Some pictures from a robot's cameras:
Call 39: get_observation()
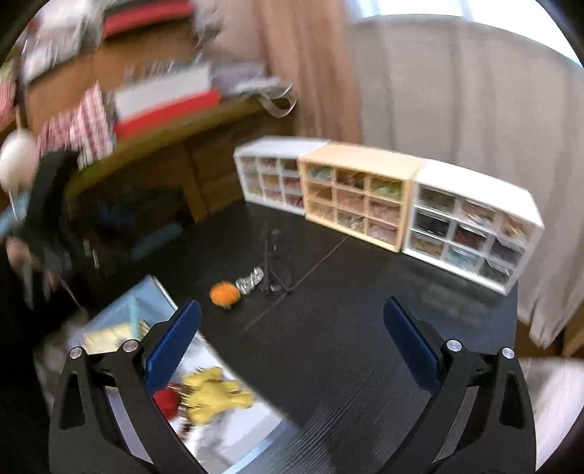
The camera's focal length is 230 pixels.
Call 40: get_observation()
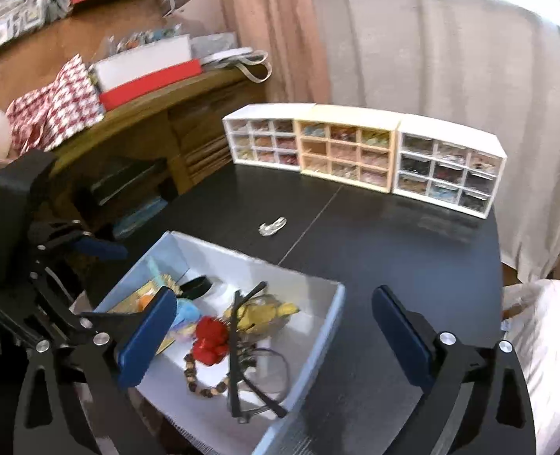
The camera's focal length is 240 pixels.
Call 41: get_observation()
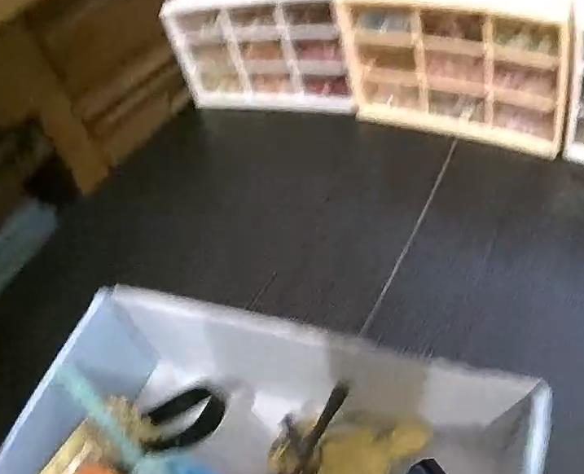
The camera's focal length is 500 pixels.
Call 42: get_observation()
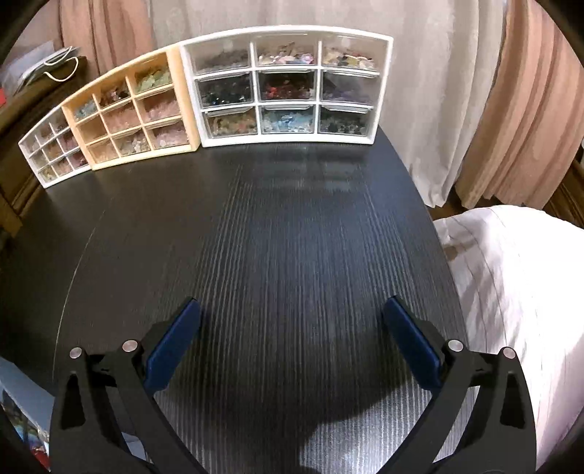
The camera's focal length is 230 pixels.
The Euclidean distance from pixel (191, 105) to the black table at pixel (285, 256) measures 170mm.
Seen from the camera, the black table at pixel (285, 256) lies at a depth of 136mm.
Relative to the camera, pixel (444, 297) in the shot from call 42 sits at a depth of 115mm.
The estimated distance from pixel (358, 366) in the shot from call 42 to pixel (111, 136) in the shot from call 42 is 322mm.
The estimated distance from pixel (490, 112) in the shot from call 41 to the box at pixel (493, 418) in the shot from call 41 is 269mm.
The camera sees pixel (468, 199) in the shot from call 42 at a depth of 750mm.
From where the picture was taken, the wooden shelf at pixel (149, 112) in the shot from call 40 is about 396mm away.
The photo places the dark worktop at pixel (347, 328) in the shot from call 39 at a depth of 225mm.
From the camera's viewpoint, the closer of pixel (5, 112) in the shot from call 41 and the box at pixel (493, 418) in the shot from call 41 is the box at pixel (493, 418) in the shot from call 41.
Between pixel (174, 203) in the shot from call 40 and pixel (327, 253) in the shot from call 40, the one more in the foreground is pixel (327, 253) in the shot from call 40.
